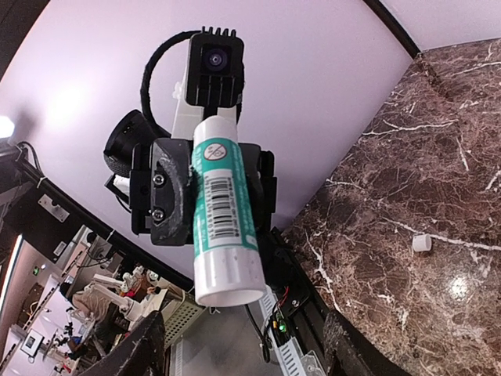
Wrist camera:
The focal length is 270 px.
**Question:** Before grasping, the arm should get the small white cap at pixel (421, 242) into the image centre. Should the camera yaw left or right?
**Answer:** right

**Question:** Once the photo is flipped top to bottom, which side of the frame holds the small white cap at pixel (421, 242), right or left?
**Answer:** right

